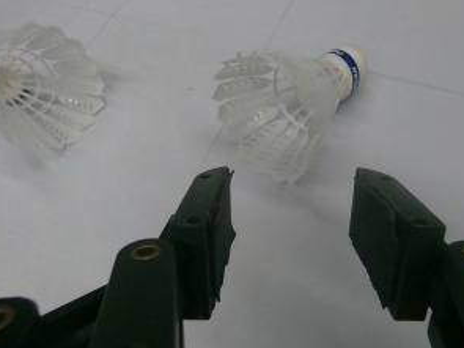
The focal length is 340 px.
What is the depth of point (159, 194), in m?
0.18
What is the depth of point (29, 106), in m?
0.20
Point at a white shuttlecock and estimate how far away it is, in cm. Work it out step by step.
Pixel: (36, 84)
Edges: (28, 141), (47, 27)
Span in pixels = √((47 - 28)² + (141 - 27)²) = 116 px
Real span ≈ 6.6 cm
Distance = focal length · real span / span in pixels = 340 · 6.6 / 116 = 19.3 cm
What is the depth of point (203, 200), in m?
0.08
